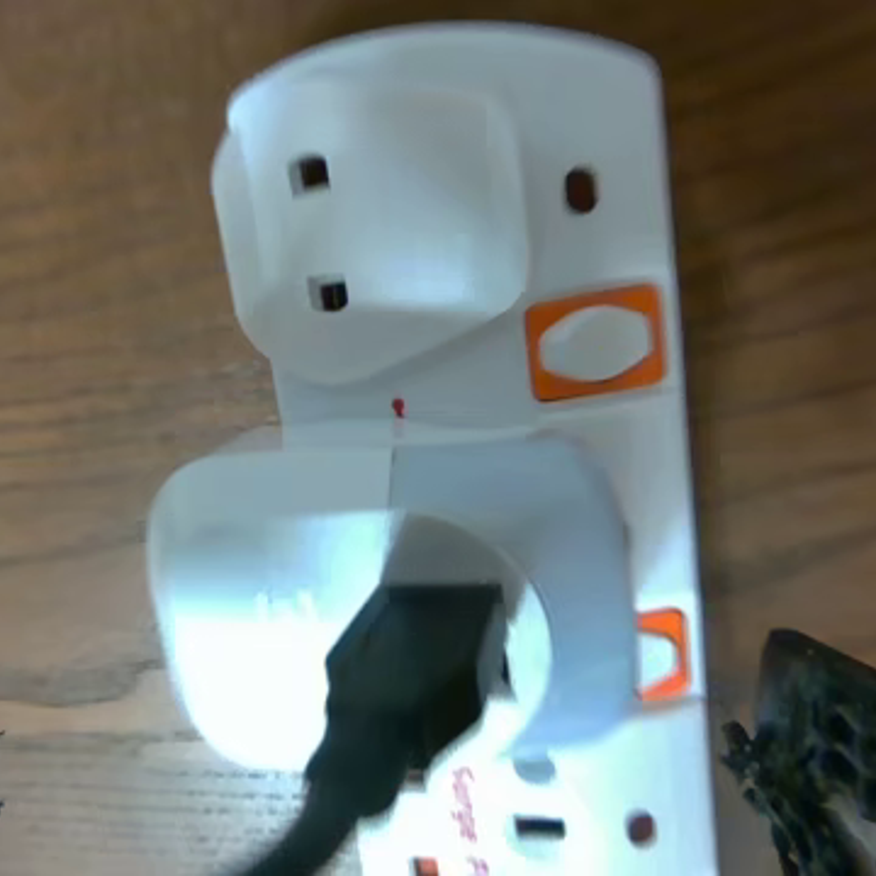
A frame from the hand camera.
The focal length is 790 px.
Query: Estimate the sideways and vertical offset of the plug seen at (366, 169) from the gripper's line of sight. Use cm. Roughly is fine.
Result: In the wrist camera view, aligning the jaws with the plug seen at (366, 169) takes a move of 1cm to the right and 6cm up.
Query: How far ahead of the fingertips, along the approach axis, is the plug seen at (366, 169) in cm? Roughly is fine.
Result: Moving straight along its axis, the tool tip reaches the level of the plug seen at (366, 169) after 6cm.
